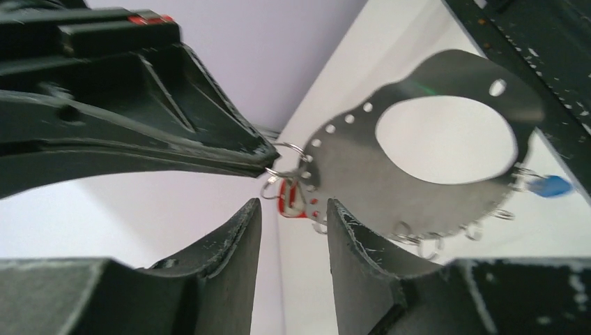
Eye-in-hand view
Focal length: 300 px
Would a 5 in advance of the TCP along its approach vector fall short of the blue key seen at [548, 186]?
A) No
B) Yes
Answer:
A) No
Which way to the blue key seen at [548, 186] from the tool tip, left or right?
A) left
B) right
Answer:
B) right
